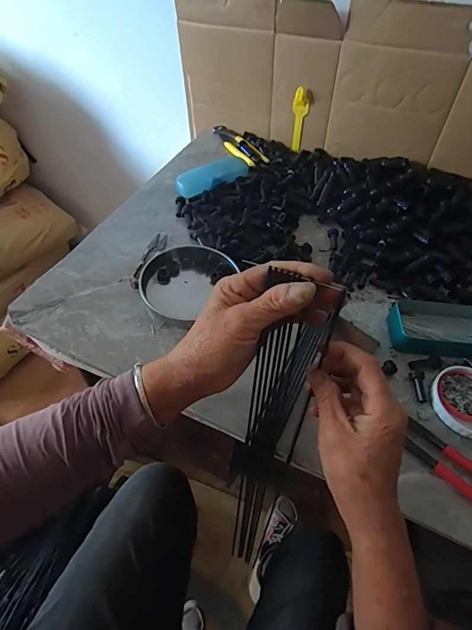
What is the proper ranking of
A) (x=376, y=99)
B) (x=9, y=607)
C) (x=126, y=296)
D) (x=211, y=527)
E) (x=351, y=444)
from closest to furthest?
(x=351, y=444), (x=126, y=296), (x=376, y=99), (x=9, y=607), (x=211, y=527)

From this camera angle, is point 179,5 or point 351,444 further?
point 179,5

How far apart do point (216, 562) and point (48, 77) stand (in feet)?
5.27

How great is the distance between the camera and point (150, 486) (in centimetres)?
56.8

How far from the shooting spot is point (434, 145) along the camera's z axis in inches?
26.75

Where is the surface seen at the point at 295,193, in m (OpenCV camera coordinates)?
(0.111, -0.230, 0.685)

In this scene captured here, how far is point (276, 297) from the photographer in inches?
10.65

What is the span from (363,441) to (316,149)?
0.69 meters

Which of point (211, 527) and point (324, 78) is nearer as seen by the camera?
point (324, 78)

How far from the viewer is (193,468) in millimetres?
1114

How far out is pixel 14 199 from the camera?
47.06 inches

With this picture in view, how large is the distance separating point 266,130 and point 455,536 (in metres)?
0.78

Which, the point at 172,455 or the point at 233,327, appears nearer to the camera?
the point at 233,327

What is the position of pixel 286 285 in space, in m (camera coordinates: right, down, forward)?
(0.037, -0.022, 0.272)

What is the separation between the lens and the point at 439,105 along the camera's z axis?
626 millimetres

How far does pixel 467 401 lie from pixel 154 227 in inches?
20.54

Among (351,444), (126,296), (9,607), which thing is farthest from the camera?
(9,607)

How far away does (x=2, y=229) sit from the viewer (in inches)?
44.02

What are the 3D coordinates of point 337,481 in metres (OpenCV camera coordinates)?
(0.075, 0.123, 0.268)

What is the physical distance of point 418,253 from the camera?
1.879 feet

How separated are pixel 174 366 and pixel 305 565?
43.0 centimetres

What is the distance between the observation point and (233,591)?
3.117 feet

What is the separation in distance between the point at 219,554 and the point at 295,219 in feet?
3.01
